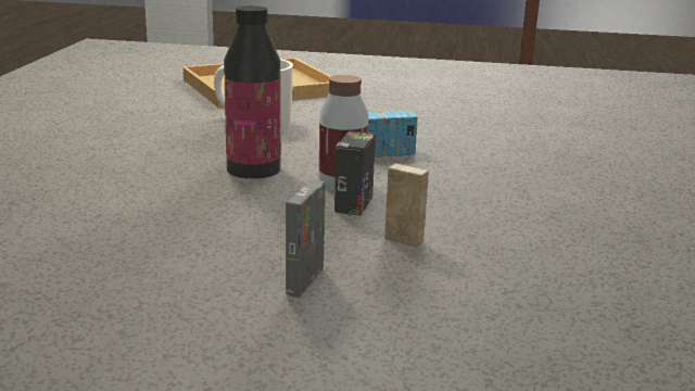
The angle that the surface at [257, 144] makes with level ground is 90°.
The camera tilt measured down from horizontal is 22°.
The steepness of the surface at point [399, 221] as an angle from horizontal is 90°.
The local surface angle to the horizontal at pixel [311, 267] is 90°.
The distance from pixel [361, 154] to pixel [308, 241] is 140 mm.
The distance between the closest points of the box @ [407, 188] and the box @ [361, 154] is 43 mm.
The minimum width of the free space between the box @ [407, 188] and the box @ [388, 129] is 190 mm.
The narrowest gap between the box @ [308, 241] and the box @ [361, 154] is 107 mm.
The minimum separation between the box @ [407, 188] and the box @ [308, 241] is 76 mm.
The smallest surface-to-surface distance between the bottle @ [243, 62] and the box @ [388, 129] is 90 mm.
